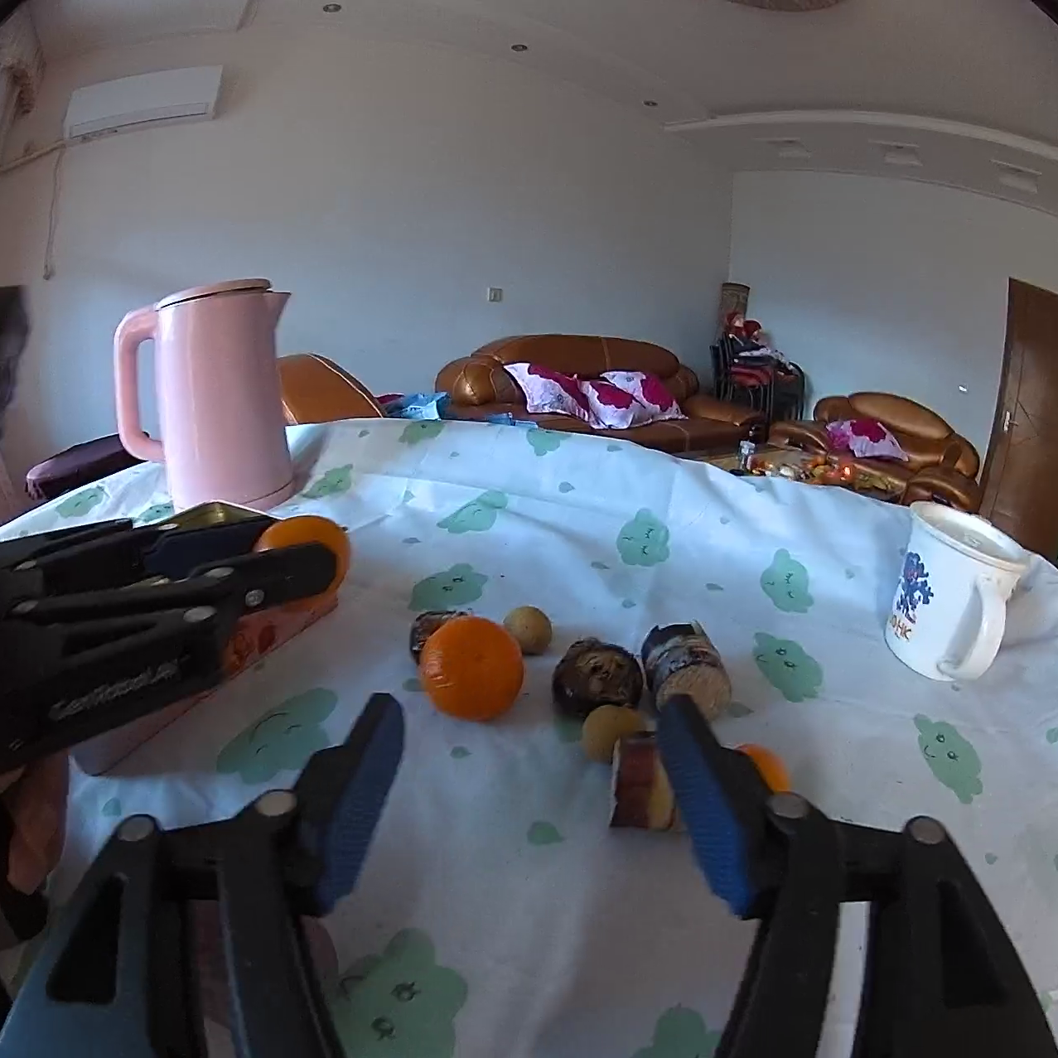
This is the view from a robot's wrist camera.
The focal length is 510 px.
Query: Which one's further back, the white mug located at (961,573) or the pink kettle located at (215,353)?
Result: The pink kettle is the farther one.
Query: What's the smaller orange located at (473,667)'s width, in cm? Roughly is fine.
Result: roughly 5 cm
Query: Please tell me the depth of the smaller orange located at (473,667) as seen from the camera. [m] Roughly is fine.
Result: It's roughly 0.21 m from the lens.
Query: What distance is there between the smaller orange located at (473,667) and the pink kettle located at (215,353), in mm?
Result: ~384 mm
